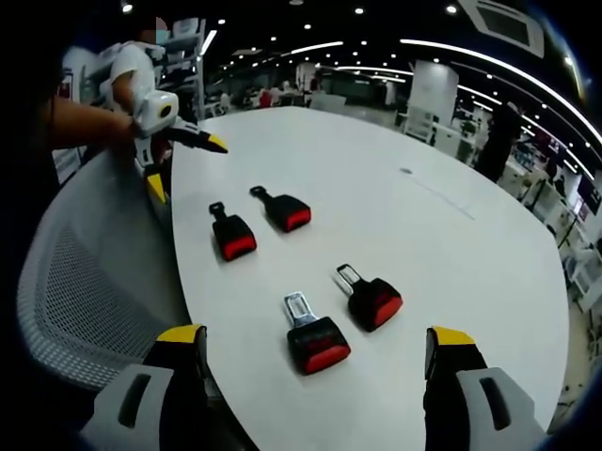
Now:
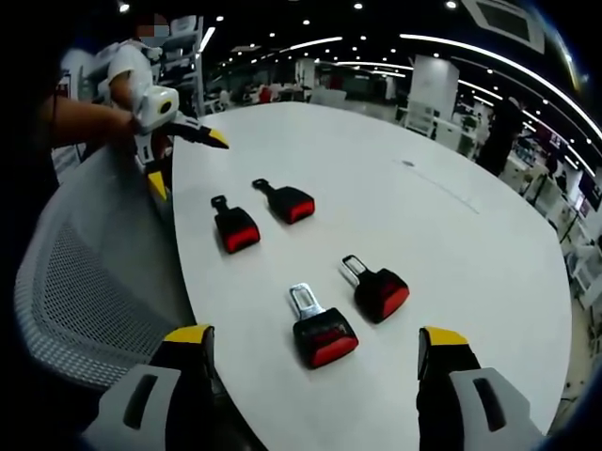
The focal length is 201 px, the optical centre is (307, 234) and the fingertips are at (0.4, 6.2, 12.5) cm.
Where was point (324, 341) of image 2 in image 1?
[317, 349]
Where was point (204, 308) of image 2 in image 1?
[201, 315]
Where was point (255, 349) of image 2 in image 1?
[250, 355]
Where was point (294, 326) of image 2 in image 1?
[288, 334]
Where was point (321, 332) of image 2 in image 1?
[314, 340]
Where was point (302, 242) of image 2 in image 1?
[298, 250]
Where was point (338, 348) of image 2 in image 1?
[331, 355]
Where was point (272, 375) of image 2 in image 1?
[267, 380]
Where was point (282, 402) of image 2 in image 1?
[276, 407]
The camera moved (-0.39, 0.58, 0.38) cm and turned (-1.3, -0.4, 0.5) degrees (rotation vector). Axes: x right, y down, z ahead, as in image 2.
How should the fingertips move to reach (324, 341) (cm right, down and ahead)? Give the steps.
Match in image 1: (317, 349)
Lens distortion: too large to triangulate
Depth by eye ≈ 15.8 cm
Right of the camera ≈ 1.5 cm
Down from the camera ≈ 9.5 cm
From the fingertips = (right, down, depth) - fingertips = (1.5, 9.5, 15.8) - (0.4, 6.2, 12.5) = (1.1, 3.3, 3.3) cm
If I closed now, would that point be between the fingertips? no
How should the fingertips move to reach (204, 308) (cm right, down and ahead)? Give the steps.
Match in image 1: (201, 315)
Lens distortion: too large to triangulate
Depth by eye ≈ 20.0 cm
Right of the camera ≈ -11.9 cm
Down from the camera ≈ 8.7 cm
From the fingertips = (right, down, depth) - fingertips = (-11.9, 8.7, 20.0) - (0.4, 6.2, 12.5) = (-12.3, 2.5, 7.5) cm
If I closed now, would that point be between the fingertips? no
